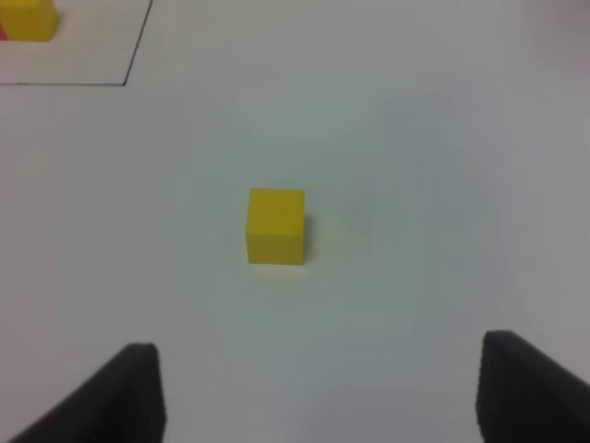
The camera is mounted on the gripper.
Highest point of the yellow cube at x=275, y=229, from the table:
4 cm
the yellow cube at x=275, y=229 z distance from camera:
38 cm
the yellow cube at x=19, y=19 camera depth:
54 cm
